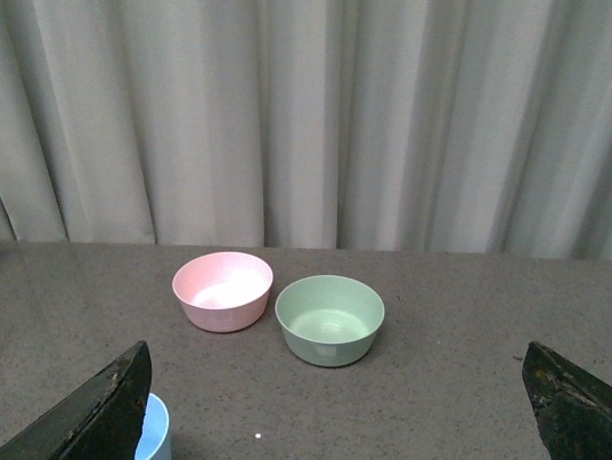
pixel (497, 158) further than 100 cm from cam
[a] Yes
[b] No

[b] No

